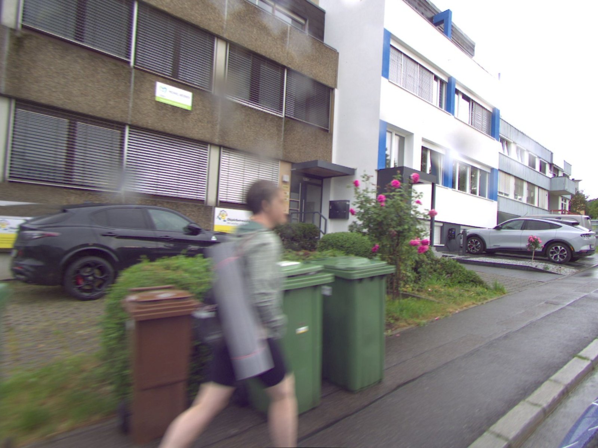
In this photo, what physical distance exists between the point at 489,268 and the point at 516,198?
24011 millimetres

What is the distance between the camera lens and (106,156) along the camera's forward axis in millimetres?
9388

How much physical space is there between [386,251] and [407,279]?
163cm

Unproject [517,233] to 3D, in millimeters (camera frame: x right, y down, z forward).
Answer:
(8347, 330, 14005)

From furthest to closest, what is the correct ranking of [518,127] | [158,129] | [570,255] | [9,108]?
[518,127], [570,255], [158,129], [9,108]

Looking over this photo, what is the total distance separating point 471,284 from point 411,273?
4.08 feet

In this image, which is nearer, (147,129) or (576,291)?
(576,291)

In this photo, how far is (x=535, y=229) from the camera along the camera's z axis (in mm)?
13584

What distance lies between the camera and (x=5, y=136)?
8.11m

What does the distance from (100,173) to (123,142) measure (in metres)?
0.97

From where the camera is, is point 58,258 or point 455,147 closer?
point 58,258

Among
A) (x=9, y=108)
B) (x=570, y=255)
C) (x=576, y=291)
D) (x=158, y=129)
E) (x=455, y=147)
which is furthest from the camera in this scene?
(x=455, y=147)

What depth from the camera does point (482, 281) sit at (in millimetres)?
7648

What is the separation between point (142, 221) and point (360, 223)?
4139 mm

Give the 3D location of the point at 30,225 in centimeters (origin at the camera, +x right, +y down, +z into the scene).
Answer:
(-433, 3, 609)

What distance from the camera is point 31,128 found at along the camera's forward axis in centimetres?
844

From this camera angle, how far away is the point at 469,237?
15579 millimetres

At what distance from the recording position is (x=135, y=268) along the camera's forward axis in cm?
689

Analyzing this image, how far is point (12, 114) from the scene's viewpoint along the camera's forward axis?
8209mm

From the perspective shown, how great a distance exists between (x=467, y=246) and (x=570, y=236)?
3528 mm

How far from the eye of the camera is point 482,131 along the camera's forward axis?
725 inches

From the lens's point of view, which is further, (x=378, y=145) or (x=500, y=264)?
(x=378, y=145)

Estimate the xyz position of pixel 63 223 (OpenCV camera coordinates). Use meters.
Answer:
(-3.91, 0.00, 6.25)
